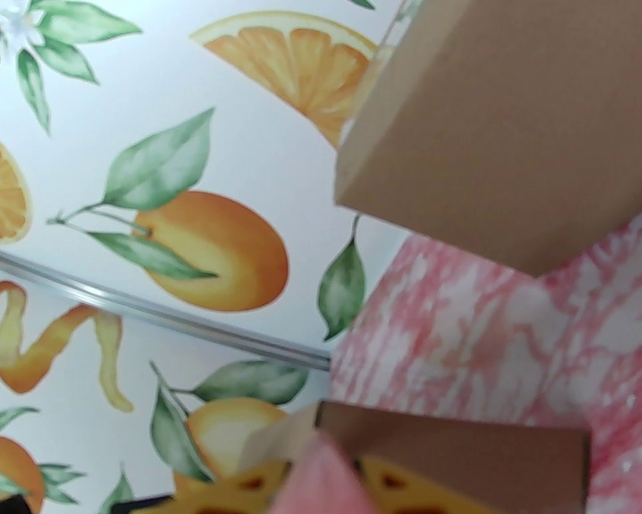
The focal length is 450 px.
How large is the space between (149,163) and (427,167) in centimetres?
50.0

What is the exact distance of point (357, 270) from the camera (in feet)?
2.386

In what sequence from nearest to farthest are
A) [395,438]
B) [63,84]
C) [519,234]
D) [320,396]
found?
1. [395,438]
2. [519,234]
3. [63,84]
4. [320,396]

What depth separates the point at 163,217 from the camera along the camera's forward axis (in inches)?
26.87

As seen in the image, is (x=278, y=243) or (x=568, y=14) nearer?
(x=568, y=14)

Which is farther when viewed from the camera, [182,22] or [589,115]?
[182,22]

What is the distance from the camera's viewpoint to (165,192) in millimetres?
647

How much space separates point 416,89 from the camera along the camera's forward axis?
0.182 metres

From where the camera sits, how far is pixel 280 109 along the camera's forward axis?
54.1 centimetres

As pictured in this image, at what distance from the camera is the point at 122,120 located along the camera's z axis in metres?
0.560

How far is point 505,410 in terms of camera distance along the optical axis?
30.0cm

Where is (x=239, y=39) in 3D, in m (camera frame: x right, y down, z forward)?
(-0.096, -0.257, 0.477)

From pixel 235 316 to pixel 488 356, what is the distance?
583mm

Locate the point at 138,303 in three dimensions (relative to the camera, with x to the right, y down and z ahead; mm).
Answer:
(-363, 92, 830)

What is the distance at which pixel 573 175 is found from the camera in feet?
0.664

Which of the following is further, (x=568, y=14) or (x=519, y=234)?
(x=519, y=234)

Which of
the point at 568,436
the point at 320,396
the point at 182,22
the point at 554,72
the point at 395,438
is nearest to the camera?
the point at 554,72

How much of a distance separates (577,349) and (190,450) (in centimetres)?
65.9

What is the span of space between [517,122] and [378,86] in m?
0.083

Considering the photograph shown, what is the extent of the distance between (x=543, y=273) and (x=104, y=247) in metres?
0.714

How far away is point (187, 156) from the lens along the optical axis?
0.599 m

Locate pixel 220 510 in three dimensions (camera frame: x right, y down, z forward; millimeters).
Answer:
(-17, 43, 65)
